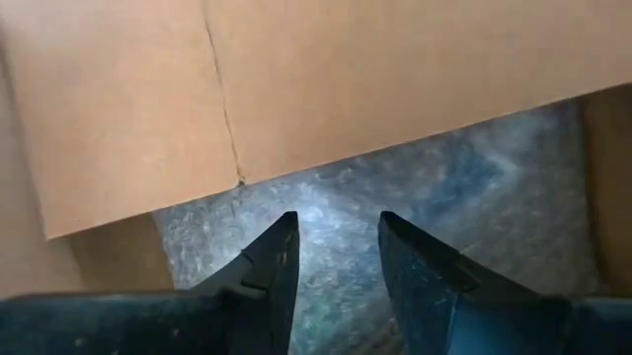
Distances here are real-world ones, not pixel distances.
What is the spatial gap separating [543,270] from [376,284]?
9.0cm

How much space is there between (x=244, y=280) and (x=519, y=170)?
0.16 meters

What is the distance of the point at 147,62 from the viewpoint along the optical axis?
135 mm

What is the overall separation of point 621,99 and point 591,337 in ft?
0.50

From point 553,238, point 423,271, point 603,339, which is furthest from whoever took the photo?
point 553,238

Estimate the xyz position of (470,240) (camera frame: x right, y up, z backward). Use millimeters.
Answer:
(87, -35, -176)

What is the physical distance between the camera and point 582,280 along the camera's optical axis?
16.5 cm

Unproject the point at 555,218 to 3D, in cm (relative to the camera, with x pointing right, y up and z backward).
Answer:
(12.6, -2.1, -16.4)

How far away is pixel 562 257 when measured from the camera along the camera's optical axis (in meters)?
0.17

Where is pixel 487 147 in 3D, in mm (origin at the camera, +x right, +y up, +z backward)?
(91, 16, -167)

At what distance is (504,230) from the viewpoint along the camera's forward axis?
172mm

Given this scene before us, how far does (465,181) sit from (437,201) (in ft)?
0.06

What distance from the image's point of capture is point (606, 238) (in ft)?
0.50

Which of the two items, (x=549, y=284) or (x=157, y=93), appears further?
(x=549, y=284)

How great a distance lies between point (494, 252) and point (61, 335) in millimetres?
190

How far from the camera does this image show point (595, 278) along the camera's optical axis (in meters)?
0.16

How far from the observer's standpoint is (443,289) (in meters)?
0.06

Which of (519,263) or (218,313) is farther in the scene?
(519,263)

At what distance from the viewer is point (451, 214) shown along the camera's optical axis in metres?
0.18

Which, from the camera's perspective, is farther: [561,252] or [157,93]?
[561,252]

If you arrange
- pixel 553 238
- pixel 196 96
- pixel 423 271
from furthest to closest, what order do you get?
pixel 553 238 > pixel 196 96 > pixel 423 271

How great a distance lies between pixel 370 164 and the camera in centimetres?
18.0

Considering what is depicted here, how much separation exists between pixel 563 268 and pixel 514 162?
0.206ft
